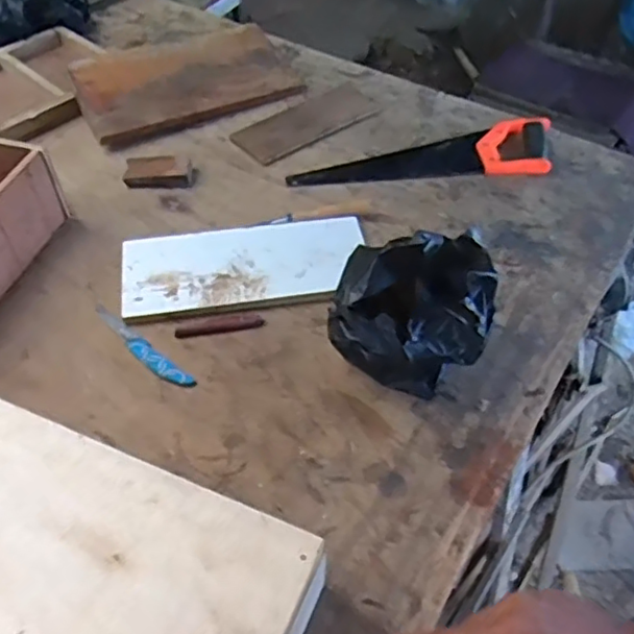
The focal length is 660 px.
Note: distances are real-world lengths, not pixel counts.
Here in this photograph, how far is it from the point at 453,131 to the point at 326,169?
245 millimetres

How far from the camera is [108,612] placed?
0.50 metres

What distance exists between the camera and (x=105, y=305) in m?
0.84

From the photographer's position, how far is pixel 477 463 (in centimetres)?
70.5

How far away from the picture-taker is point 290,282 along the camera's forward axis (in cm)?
85.8

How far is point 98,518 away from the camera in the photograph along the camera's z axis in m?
0.54

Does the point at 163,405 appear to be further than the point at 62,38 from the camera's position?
No

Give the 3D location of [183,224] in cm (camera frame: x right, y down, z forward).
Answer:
(-19.0, -13.1, 94.0)

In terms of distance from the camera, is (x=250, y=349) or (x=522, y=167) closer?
(x=250, y=349)

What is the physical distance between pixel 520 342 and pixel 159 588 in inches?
19.85

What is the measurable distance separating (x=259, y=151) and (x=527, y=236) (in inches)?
16.97

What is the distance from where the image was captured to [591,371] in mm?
1195

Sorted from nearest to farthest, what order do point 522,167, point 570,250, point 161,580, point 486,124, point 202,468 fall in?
point 161,580 → point 202,468 → point 570,250 → point 522,167 → point 486,124

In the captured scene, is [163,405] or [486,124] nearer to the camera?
[163,405]

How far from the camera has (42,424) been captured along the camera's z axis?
0.60 metres

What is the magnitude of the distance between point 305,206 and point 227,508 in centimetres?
53.0

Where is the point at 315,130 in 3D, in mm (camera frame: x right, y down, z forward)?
(-3, -303, 1081)

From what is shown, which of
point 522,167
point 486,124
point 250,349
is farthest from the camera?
point 486,124

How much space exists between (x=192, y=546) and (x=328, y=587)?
0.15m

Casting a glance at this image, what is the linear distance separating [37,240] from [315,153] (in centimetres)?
43.6

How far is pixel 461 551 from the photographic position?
0.64m

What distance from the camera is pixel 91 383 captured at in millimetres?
764

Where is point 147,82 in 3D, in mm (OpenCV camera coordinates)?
(-281, -388, 1100)
